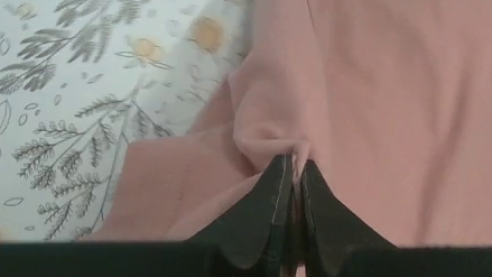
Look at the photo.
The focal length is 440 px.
1. what depth is the cloth at (460,11) at
About 30.9 cm
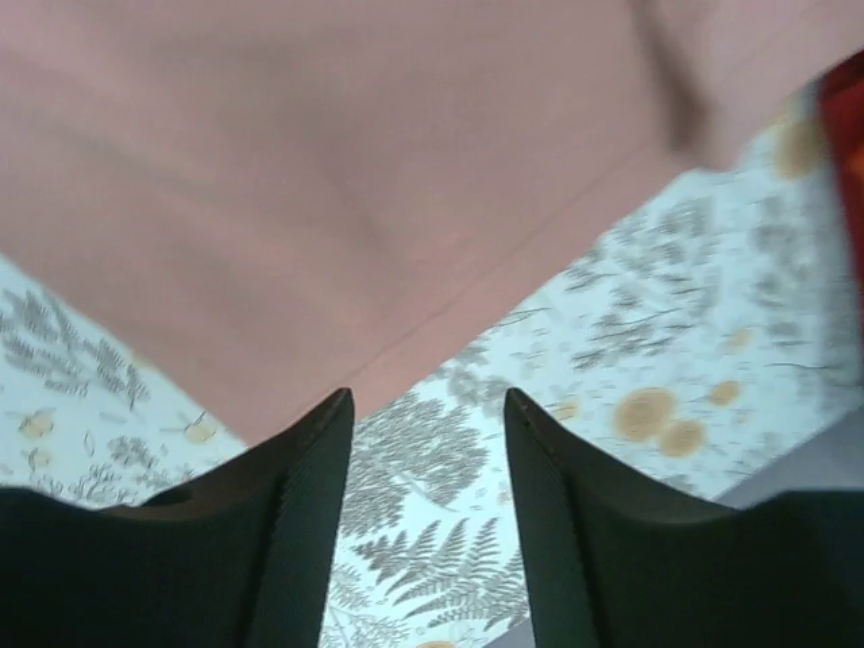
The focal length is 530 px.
2. what depth is the cloth at (294,196) at
About 21.7 cm
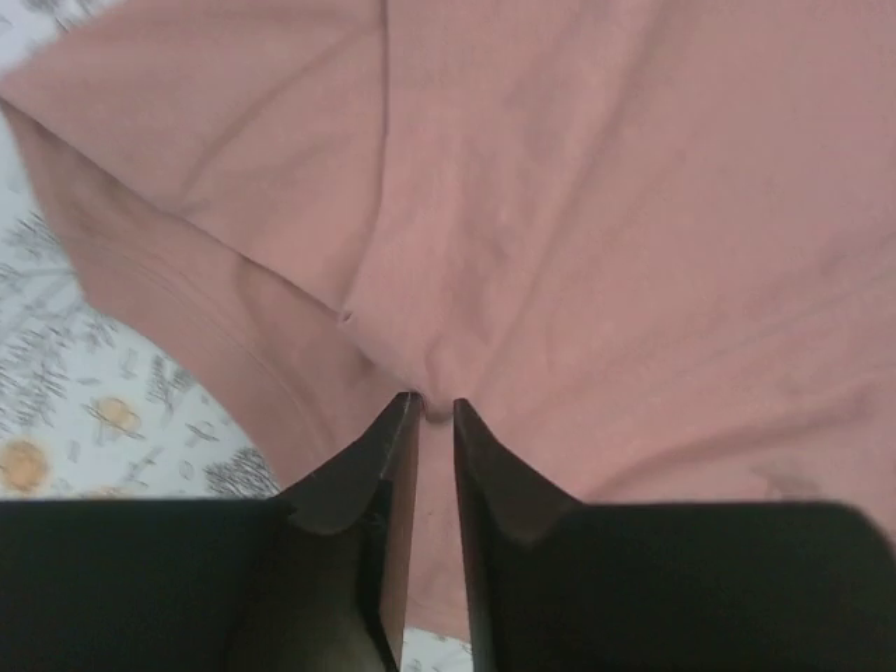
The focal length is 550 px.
3. what depth is the cloth at (598,220) at
About 21.2 cm
